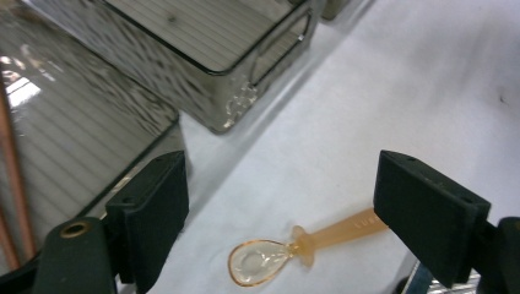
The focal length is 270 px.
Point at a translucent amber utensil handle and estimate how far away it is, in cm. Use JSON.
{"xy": [363, 223], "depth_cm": 18.6}
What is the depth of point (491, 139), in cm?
25.1
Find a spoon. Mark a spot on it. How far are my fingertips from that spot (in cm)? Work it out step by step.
Where the fingertips would meet: pixel (284, 162), depth ≈ 11.2 cm
Spoon: pixel (259, 259), depth ≈ 18.3 cm
Forward = object depth − fingertip depth = 18.3 − 11.2 = 7.1 cm
Right of the fingertips ≈ -1.0 cm
Down from the fingertips ≈ 7.1 cm
Distance = √(forward² + right² + down²) = √(7.1² + (-1.0)² + 7.1²) = 10.1 cm
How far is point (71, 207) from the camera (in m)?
0.183
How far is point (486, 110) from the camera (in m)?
0.266
